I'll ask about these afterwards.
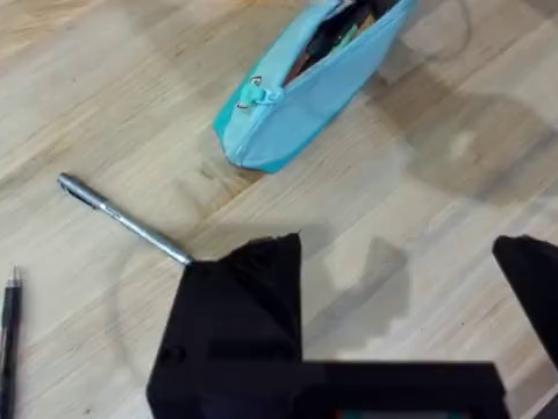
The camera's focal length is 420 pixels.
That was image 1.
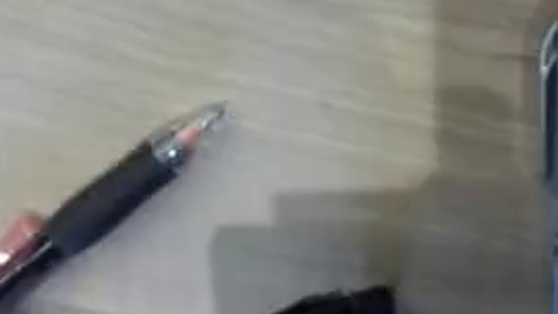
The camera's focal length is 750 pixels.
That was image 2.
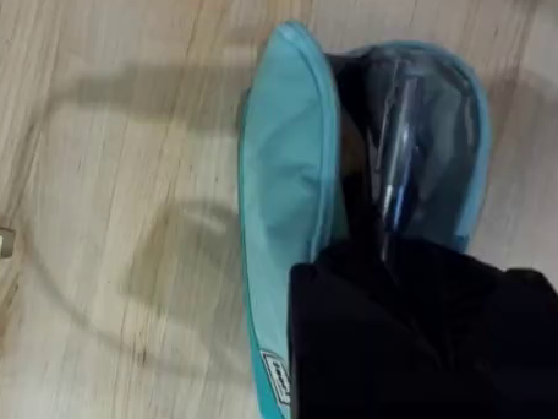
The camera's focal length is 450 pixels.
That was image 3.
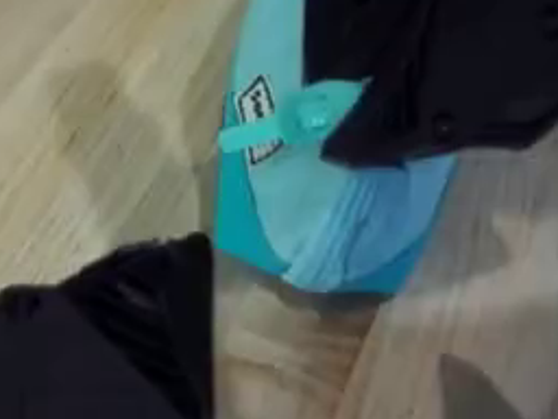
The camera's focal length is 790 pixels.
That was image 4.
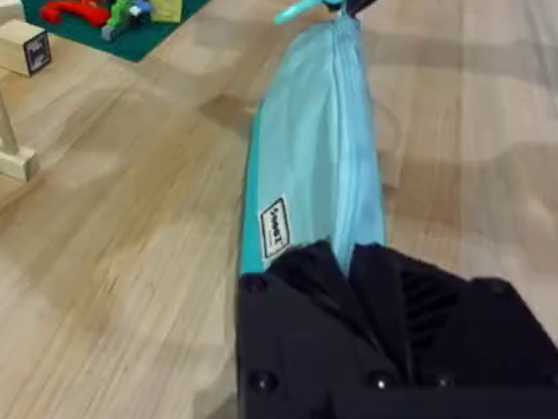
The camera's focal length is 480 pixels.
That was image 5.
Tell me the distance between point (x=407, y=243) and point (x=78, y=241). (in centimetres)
20.8
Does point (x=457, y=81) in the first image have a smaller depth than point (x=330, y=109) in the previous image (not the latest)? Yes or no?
No
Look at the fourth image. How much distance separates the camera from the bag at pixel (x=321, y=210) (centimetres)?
26.7
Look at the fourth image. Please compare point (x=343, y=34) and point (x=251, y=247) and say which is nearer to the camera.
point (x=343, y=34)
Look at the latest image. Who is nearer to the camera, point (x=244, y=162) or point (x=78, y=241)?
point (x=78, y=241)
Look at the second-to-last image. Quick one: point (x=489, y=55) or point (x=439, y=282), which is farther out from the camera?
point (x=439, y=282)
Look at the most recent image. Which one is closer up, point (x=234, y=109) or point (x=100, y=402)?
point (x=100, y=402)
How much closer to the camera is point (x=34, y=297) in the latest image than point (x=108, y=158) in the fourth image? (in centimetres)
8.7
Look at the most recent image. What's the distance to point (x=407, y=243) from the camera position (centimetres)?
32.6
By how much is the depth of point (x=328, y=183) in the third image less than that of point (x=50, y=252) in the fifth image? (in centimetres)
6.7
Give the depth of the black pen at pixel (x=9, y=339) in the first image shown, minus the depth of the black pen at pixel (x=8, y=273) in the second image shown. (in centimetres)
17.4
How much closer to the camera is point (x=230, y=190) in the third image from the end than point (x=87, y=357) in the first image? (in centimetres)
10.8
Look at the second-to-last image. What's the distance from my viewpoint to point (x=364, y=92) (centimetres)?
23.0
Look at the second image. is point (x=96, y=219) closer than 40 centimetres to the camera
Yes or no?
Yes
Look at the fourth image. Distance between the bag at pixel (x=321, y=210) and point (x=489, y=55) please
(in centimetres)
9.6
